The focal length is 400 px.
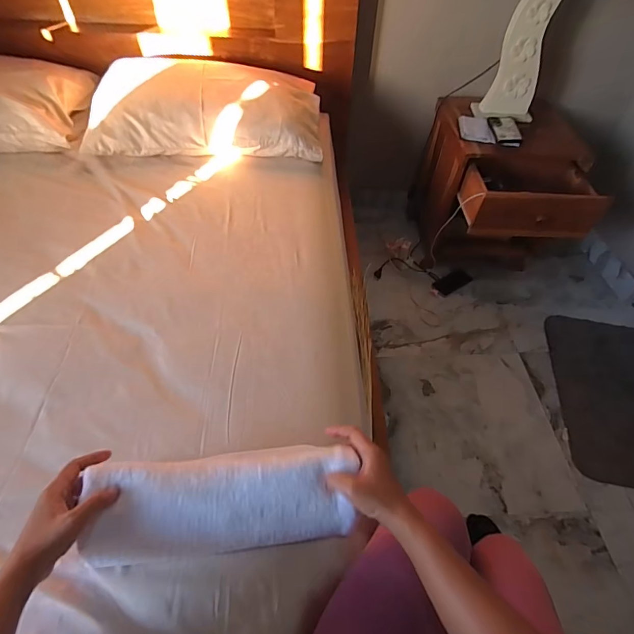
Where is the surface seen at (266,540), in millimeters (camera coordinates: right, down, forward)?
(-63, 280, 500)

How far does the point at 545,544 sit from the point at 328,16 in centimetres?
162.2

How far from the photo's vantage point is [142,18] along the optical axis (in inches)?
50.85

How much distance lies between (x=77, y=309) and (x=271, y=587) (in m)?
0.610

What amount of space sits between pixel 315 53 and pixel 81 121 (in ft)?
2.475

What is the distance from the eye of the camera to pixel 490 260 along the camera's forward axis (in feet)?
5.288

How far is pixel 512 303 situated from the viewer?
156.3 centimetres

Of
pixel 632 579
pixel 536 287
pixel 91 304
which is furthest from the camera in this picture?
pixel 536 287

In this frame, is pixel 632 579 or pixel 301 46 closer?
pixel 632 579

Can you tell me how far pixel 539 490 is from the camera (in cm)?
109.3

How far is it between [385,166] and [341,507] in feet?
5.176

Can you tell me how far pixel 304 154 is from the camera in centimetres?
113.7

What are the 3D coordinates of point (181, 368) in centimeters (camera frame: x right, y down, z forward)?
(-23.9, 9.0, 70.3)

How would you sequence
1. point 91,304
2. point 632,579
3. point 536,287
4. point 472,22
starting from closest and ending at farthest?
point 91,304, point 632,579, point 472,22, point 536,287

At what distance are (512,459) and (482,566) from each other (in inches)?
26.39

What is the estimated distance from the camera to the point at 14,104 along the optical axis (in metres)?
1.073

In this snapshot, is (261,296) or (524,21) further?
(524,21)

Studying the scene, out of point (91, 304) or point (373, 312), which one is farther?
point (373, 312)

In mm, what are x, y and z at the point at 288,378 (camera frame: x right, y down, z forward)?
(-50, 108, 701)

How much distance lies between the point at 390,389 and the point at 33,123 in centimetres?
126.5

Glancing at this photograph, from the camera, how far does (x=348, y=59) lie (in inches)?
52.21

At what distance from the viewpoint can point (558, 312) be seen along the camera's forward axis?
4.973 ft

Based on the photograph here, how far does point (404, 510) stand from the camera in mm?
453
